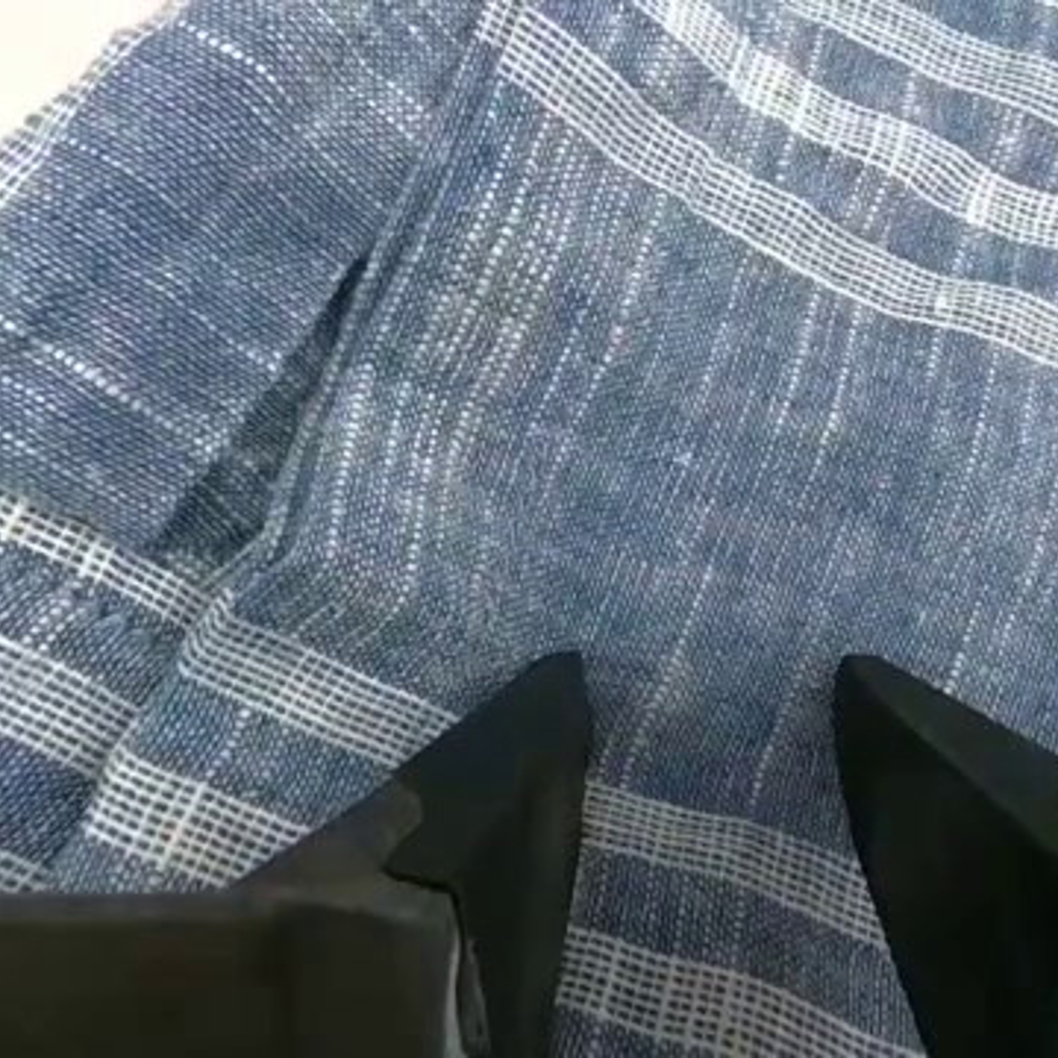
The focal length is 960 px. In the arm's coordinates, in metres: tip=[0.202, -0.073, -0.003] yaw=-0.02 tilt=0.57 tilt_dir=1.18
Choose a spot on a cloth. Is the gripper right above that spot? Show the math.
Cloth: pixel (721, 342)
Where the gripper would land: (698, 704)
Offset right in the image ~ 0.004 m
Offset up in the image ~ 0.045 m
Image right, in the arm's axes = (cos(yaw), sin(yaw)) = (cos(-0.02), sin(-0.02)) = (1.000, -0.020)
Image up, in the arm's axes = (-sin(yaw), cos(yaw)) = (0.020, 1.000)
Move = offset right * image right + offset up * image up = 0.004 * (1.000, -0.020) + 0.045 * (0.020, 1.000) = (0.005, 0.045) m
Target = tip + move = (0.202, -0.073) + (0.005, 0.045) = (0.207, -0.028) m
Length of the move = sqrt(0.005**2 + 0.045**2) = 0.045 m
Lined up (within 0.02 m)? 0.045 >= 0.02, so no
